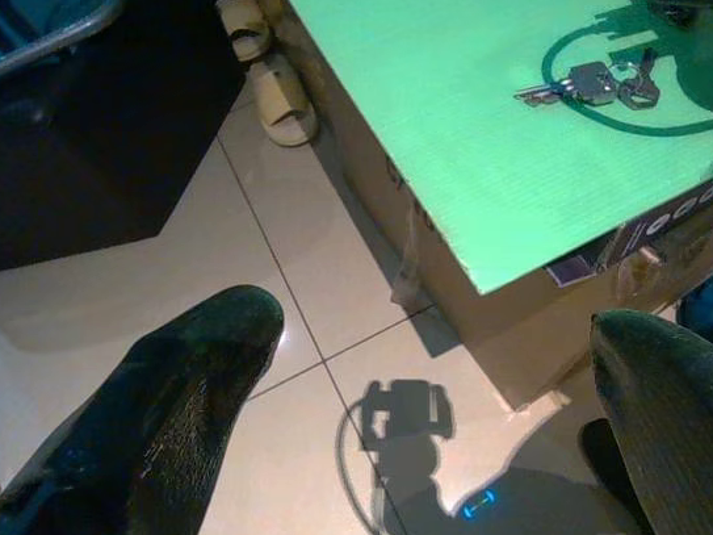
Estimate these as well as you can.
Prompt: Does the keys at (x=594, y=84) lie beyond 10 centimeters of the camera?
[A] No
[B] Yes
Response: B

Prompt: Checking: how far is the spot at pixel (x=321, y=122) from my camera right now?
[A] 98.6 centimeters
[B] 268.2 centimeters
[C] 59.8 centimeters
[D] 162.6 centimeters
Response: A

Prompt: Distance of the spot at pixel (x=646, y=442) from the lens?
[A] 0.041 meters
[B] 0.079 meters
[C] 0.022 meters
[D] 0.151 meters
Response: B

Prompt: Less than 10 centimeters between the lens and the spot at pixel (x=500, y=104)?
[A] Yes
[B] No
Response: B

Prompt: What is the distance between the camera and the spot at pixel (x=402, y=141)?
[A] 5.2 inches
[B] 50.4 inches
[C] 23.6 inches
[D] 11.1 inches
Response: D

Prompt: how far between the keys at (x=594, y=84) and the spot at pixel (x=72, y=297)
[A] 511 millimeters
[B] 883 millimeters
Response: B

